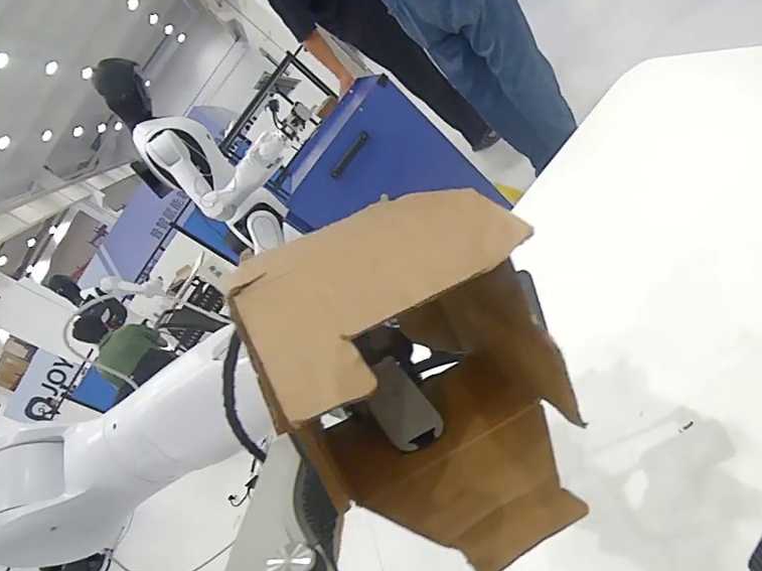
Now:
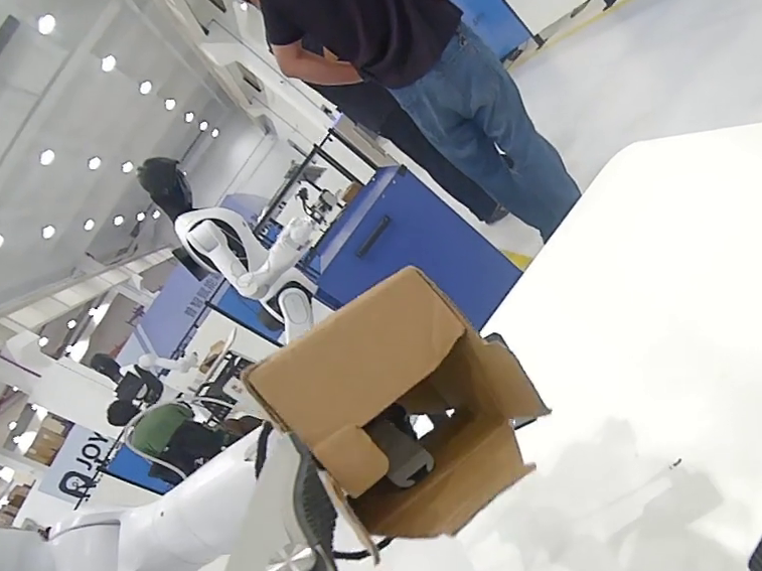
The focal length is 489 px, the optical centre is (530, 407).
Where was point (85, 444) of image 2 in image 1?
[49, 369]
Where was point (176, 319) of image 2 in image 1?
[141, 241]
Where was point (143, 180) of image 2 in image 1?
[98, 84]
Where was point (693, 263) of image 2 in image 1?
[715, 187]
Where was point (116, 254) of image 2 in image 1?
[76, 168]
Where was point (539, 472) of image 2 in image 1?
hidden
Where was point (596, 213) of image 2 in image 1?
[600, 137]
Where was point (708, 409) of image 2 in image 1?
[727, 349]
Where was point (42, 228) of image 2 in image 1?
out of view
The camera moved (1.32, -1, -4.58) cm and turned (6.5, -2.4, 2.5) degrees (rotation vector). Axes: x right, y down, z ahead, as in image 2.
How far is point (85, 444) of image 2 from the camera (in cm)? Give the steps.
Same point in image 1: (49, 369)
Lens distortion: too large to triangulate
Depth ≈ 410.5 cm
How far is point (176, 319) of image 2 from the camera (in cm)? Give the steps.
Same point in image 1: (141, 241)
Lens distortion: too large to triangulate
Depth ≈ 447.9 cm
